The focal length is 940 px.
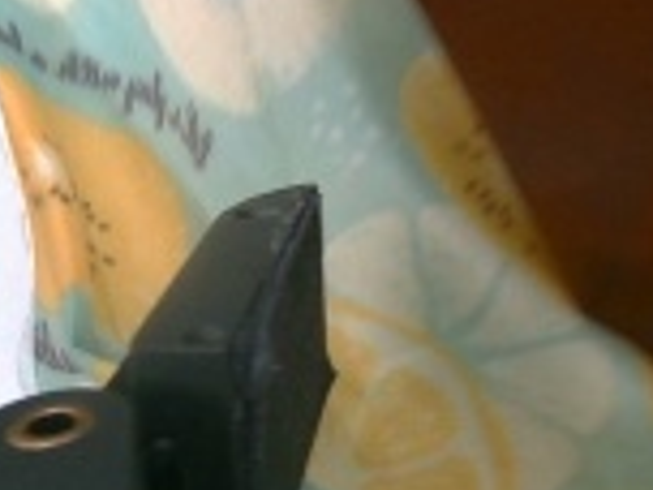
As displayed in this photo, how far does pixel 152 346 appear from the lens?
0.245ft

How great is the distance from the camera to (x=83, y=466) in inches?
2.63

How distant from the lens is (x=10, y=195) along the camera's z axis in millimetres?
308

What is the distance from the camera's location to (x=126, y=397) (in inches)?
2.92

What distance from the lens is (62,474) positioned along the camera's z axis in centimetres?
6.6
